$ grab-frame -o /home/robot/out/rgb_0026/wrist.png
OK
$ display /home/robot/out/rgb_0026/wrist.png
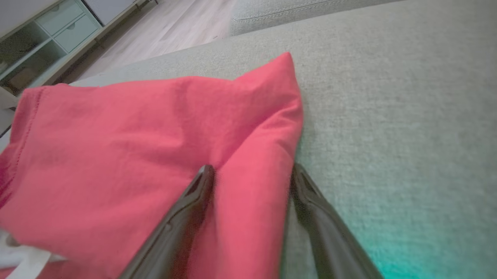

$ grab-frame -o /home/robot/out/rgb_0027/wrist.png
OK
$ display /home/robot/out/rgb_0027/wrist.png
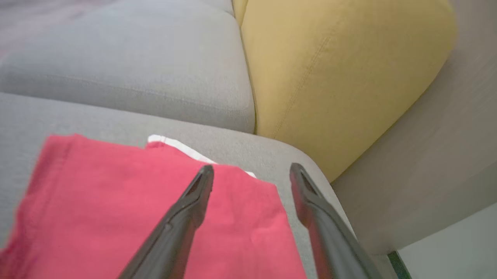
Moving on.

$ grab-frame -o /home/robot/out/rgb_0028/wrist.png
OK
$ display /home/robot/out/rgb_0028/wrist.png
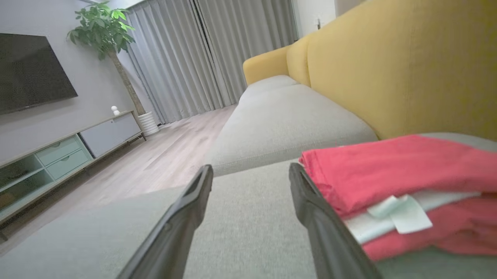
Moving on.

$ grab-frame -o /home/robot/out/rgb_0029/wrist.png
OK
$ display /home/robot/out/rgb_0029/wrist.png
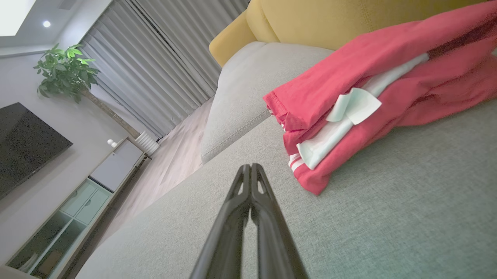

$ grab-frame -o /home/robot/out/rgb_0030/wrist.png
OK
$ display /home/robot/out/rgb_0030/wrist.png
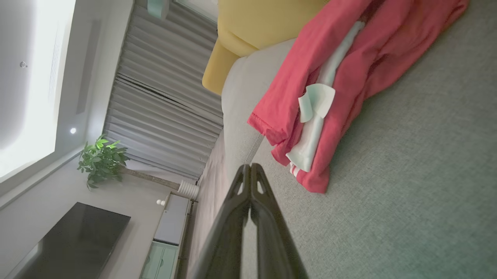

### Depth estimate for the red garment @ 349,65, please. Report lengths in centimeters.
Approximately 15 cm

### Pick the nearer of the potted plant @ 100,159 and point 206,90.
The potted plant @ 100,159

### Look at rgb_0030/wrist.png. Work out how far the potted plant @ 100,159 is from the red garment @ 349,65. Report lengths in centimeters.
Approximately 364 cm

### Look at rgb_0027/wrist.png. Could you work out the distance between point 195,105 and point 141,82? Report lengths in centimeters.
Approximately 12 cm

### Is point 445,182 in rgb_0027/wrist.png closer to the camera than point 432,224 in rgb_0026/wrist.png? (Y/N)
N

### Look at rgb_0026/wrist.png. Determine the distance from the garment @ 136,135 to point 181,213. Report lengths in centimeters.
Approximately 6 cm

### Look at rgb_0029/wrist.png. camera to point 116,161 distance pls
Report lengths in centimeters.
Approximately 246 cm

